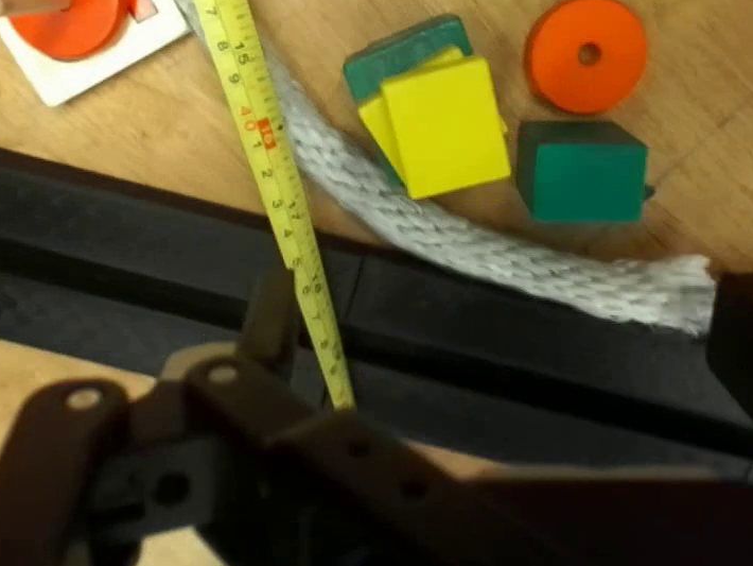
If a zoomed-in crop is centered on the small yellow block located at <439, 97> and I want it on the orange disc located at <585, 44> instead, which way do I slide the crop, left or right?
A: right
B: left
A
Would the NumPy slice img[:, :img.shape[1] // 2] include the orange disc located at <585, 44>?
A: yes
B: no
B
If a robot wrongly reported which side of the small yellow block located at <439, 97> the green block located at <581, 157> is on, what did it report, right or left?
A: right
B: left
B
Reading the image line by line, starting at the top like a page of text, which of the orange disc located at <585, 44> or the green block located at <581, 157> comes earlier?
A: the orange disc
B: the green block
A
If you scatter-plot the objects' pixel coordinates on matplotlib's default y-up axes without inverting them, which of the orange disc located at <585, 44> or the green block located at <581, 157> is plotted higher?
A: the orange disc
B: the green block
B
